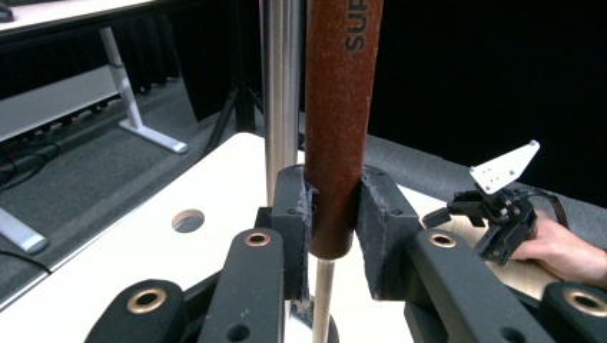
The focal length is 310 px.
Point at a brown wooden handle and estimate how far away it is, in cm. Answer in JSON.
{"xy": [344, 20], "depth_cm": 7.4}
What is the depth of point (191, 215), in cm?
48.9
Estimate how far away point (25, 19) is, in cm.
87.2
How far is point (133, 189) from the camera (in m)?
1.410
